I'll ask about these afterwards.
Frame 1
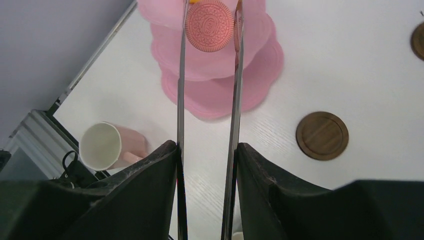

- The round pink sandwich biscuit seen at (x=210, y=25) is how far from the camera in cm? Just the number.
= 14.9
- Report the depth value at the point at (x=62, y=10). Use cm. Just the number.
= 46.0
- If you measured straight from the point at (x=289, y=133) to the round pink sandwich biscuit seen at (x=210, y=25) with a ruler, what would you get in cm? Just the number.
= 31.4
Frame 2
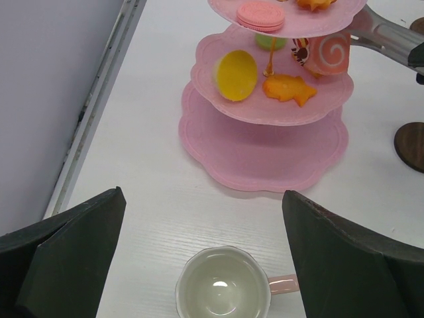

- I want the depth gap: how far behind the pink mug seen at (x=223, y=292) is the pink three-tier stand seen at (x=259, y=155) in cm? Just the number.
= 14.3
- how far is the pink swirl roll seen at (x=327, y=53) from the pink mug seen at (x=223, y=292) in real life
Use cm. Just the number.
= 28.3
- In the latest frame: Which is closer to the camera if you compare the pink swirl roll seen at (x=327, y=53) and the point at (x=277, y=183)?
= pink swirl roll seen at (x=327, y=53)
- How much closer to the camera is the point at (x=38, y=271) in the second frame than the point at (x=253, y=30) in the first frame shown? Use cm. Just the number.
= 26.7
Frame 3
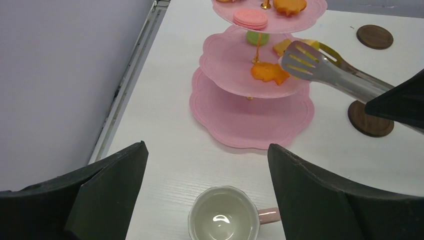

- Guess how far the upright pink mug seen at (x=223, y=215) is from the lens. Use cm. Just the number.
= 28.9
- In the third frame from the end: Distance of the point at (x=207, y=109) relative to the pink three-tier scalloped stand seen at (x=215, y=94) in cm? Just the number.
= 3.5
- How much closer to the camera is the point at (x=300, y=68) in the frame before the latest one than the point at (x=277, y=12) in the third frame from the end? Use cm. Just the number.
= 7.9
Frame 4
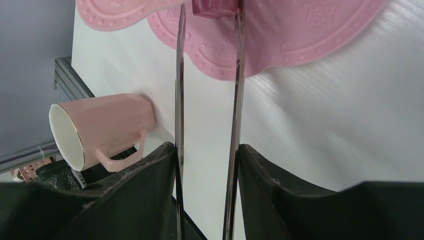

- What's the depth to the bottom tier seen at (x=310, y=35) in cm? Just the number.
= 16.0
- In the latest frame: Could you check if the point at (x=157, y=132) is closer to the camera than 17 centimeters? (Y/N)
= N
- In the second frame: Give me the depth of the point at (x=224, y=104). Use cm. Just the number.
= 33.0
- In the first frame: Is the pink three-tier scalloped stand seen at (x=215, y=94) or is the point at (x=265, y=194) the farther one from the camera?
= pink three-tier scalloped stand seen at (x=215, y=94)
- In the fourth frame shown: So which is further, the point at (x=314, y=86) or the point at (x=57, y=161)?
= point at (x=57, y=161)
